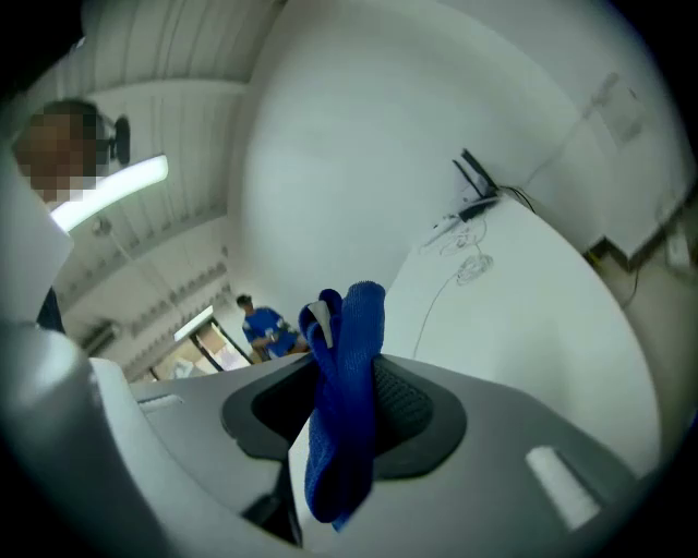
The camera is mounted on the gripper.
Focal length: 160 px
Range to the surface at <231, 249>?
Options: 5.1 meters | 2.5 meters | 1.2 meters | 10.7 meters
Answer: 2.5 meters
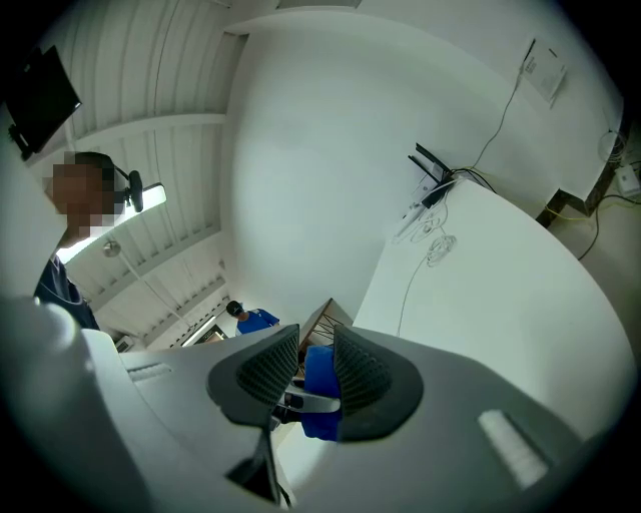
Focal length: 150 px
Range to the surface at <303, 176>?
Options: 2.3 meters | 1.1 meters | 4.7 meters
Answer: 1.1 meters
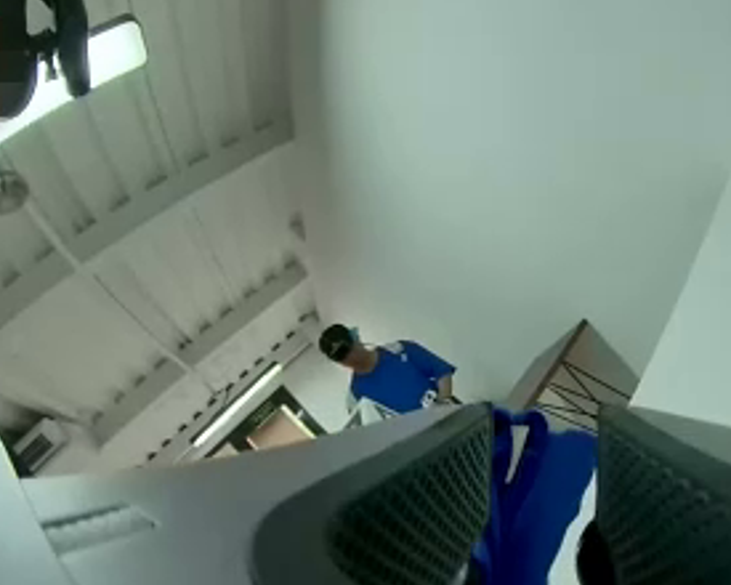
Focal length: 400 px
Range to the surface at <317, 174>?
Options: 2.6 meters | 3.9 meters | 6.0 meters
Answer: 2.6 meters
